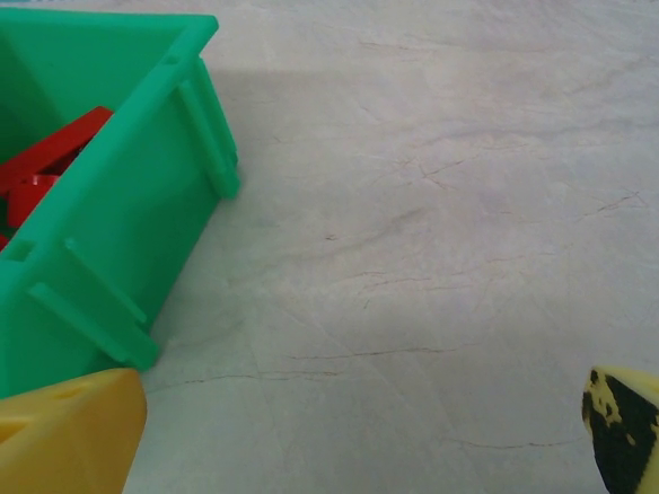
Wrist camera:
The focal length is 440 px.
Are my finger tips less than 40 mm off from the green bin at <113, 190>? No
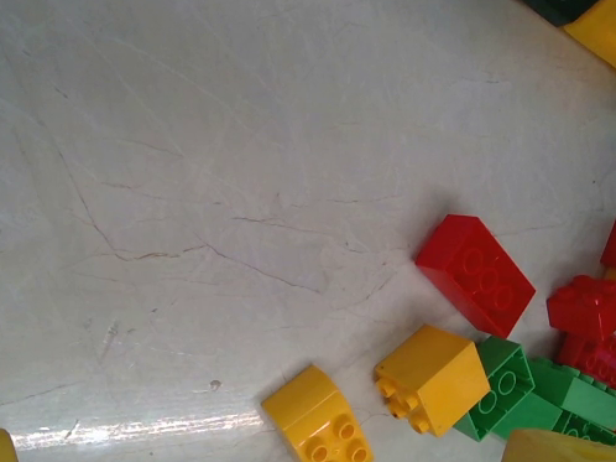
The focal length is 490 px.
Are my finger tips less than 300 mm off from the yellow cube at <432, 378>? Yes
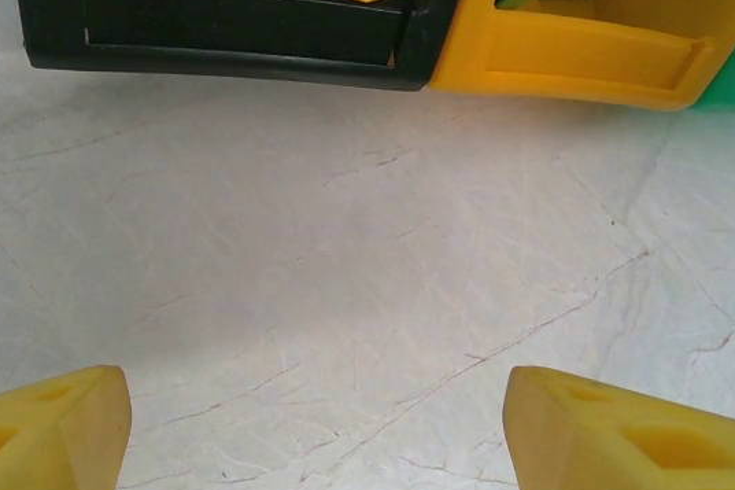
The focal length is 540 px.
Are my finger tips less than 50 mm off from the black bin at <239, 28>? No
